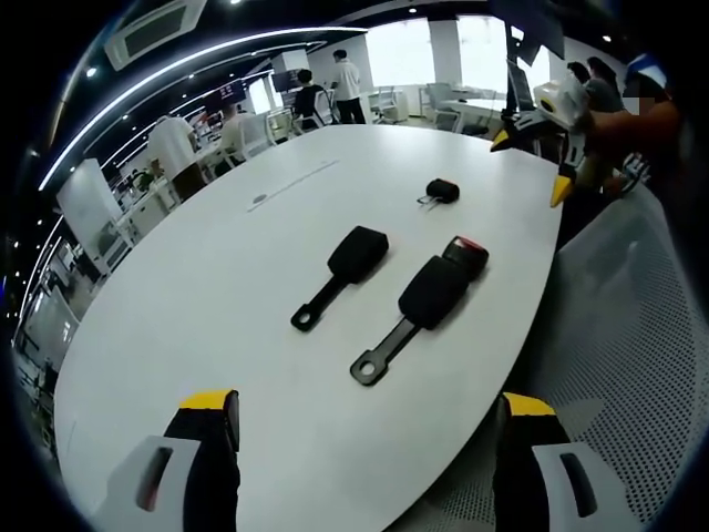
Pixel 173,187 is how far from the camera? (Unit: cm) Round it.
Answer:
I'd say 176cm.
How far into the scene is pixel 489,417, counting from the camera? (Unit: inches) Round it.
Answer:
Maybe 7in.
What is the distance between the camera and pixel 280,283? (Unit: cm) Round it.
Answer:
That's 31cm.
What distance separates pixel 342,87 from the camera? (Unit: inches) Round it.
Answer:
It's about 93in away.
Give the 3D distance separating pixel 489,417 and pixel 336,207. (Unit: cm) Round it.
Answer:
Best guess: 40cm.
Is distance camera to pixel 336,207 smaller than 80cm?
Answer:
yes
